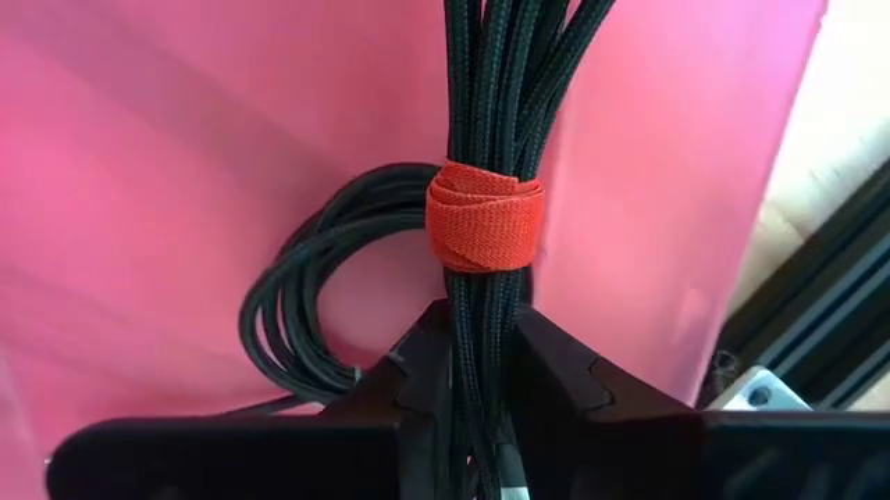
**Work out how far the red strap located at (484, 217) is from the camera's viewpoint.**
0.079 m.

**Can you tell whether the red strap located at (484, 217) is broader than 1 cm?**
Yes.

